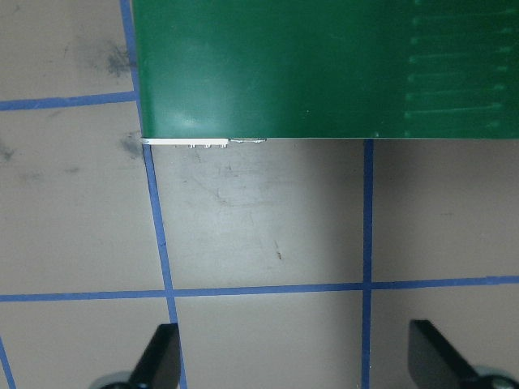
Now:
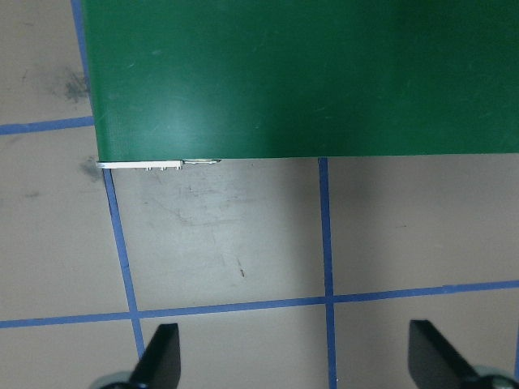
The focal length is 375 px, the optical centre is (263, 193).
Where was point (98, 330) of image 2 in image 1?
[133, 306]
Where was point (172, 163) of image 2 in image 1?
[217, 141]
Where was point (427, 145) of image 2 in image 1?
[486, 129]
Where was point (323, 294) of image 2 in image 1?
[360, 280]
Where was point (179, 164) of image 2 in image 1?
[225, 142]
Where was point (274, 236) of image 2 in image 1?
[313, 219]
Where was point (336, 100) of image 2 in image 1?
[391, 79]
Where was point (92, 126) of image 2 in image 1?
[134, 102]
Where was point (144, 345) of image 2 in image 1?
[178, 323]
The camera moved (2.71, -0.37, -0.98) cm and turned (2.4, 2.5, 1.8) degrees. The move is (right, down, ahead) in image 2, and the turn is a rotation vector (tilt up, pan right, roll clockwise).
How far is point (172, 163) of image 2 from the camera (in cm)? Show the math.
Match in image 1: (217, 141)
Lens distortion: small
With the camera's turn undone = (217, 141) rotated by (-2.4, -2.5, -1.8) degrees = (199, 158)
Shift in x = 199 - 172 = 27 px
Pixels from centre = 199 - 263 = -64 px
Depth = (focal length · move right - pixels from centre · move ahead) / shift = (375 · 2.71 - (-64) · (-0.98)) / 27 = (1016.25 - 62.72) / 27 = 953.53 / 27 = 35.3 cm
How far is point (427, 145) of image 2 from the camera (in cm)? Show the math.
Match in image 1: (486, 129)
Lens distortion: small
With the camera's turn undone = (486, 129) rotated by (-2.4, -2.5, -1.8) degrees = (461, 140)
Shift in x = 461 - 427 = 34 px
Pixels from centre = 461 - 263 = 198 px
Depth = (focal length · move right - pixels from centre · move ahead) / shift = (375 · 2.71 - 198 · (-0.98)) / 34 = (1016.25 - (-194.04)) / 34 = 1210.29 / 34 = 35.6 cm
